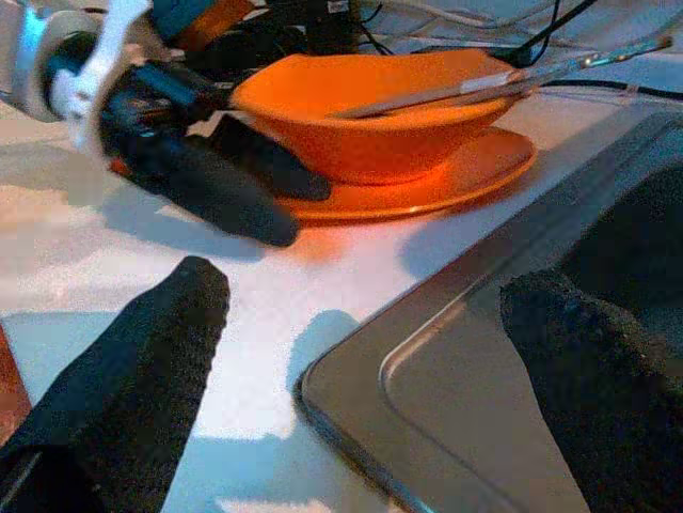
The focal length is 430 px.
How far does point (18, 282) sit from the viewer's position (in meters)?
0.223

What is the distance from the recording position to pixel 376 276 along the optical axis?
20.7 cm

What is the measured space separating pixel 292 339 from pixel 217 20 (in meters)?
0.166

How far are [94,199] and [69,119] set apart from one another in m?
0.112

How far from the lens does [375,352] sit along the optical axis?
0.537ft

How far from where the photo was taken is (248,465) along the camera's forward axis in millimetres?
133

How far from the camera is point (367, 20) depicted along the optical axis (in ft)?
2.060

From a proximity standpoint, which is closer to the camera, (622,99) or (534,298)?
(534,298)

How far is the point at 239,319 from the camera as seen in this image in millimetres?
188

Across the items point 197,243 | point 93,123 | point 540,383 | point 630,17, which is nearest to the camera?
point 540,383

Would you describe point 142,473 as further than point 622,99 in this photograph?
No

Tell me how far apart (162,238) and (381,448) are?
0.177m

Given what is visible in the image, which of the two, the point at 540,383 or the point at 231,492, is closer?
the point at 540,383

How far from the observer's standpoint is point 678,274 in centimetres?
34.2

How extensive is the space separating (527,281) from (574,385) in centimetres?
2.4

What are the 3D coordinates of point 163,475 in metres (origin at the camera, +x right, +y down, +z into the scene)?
(-0.029, 0.037, 0.070)

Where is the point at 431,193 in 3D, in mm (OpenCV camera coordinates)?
(55, -35, 263)

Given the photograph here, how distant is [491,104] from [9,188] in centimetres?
35.5

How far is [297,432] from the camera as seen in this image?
5.56 inches

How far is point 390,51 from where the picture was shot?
2.009ft

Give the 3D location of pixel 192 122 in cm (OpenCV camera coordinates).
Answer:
(-7.5, -6.4, 21.4)

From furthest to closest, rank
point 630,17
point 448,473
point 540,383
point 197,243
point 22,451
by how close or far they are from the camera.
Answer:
point 630,17
point 197,243
point 448,473
point 540,383
point 22,451
